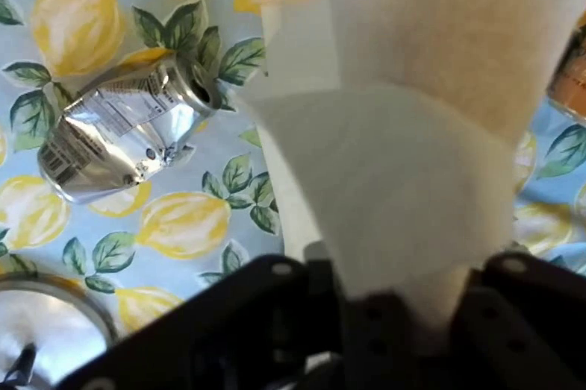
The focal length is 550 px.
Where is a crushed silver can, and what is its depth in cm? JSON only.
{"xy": [124, 130], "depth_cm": 42.6}
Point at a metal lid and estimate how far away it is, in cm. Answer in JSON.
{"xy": [26, 331], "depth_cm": 52.7}
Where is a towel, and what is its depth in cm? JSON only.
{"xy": [381, 175], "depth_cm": 13.3}
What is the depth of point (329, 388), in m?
0.088
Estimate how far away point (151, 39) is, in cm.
43.0
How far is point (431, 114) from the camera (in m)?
0.142
